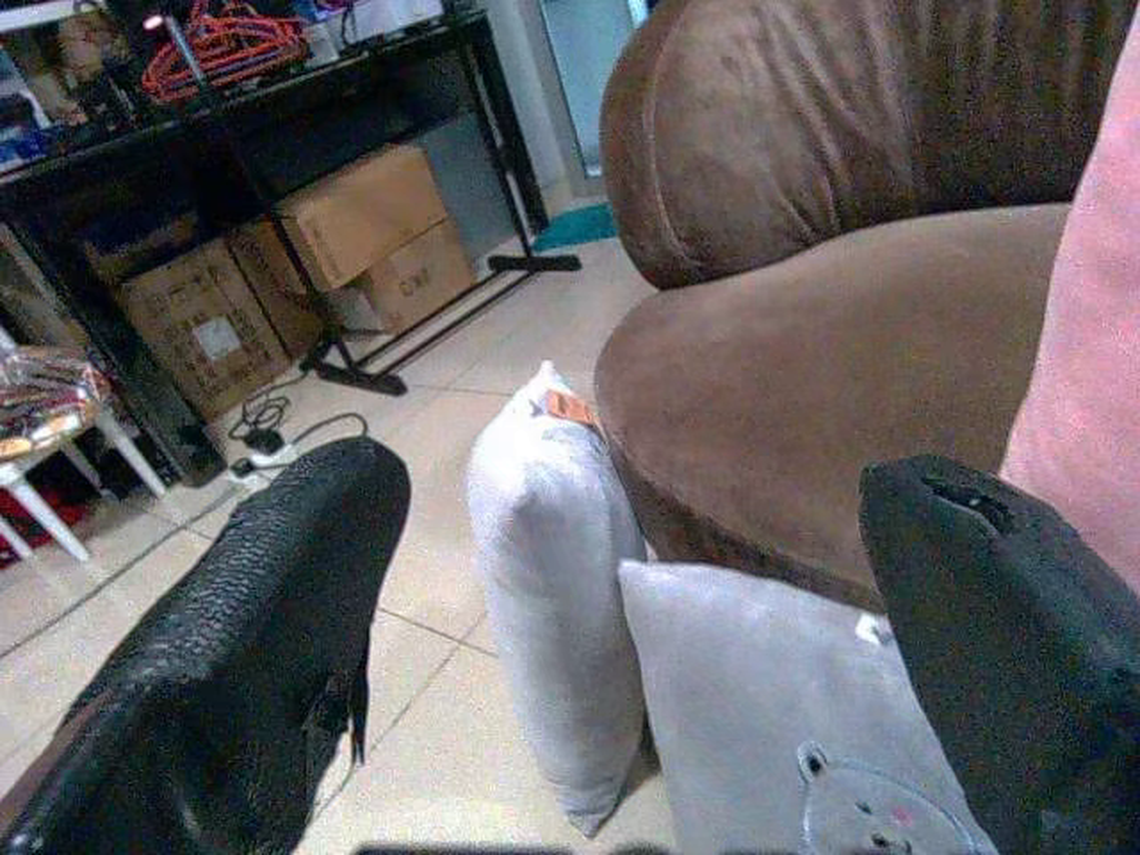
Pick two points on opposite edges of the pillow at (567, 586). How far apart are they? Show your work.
Physical size: about 43.5 cm
Edge pixels: (526, 386), (614, 810)
Size in pixels = sqrt((614 - 526)^2 + (810 - 386)^2) = 433 px
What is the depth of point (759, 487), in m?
0.493
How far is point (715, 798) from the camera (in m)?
0.420
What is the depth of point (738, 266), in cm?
76.8
